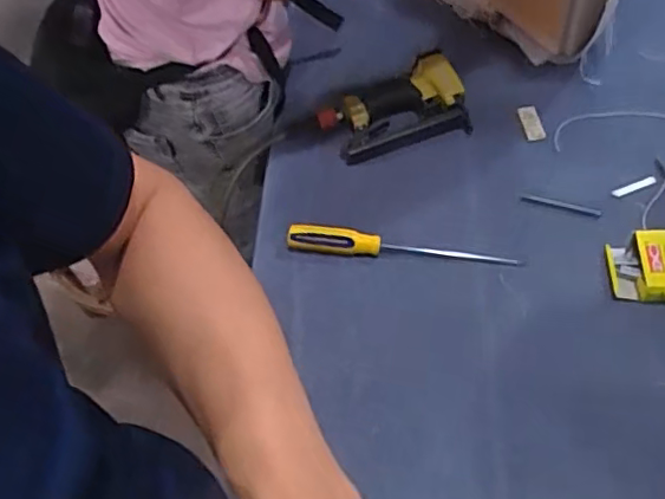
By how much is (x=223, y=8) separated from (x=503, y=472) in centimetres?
61.4

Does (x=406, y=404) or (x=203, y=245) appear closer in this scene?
(x=203, y=245)

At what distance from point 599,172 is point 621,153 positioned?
53 millimetres

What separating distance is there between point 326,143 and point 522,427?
17.60 inches

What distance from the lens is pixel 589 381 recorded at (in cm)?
72.9

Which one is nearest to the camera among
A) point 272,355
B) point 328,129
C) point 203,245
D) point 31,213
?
point 31,213

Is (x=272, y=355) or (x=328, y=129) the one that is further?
(x=328, y=129)

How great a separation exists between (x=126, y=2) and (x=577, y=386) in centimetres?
66.1

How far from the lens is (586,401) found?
2.395 ft

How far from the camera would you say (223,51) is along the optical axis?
817mm

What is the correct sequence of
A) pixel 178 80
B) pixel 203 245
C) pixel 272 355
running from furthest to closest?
pixel 178 80, pixel 203 245, pixel 272 355

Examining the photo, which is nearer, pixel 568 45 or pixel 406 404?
pixel 406 404

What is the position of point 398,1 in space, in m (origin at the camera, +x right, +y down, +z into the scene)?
(0.110, -0.413, 1.102)

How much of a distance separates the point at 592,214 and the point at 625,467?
0.980ft

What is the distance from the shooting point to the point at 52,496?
0.33m

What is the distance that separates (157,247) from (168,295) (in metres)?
0.03

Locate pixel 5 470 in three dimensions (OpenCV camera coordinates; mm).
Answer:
(-129, 87, 294)

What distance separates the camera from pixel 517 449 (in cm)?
75.8

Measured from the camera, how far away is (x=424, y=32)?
108.2 cm

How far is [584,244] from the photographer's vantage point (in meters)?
0.81

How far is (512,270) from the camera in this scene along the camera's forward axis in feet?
2.63

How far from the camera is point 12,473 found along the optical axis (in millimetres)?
300

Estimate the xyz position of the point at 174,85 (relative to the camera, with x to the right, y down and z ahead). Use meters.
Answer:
(-0.195, -0.204, 0.857)
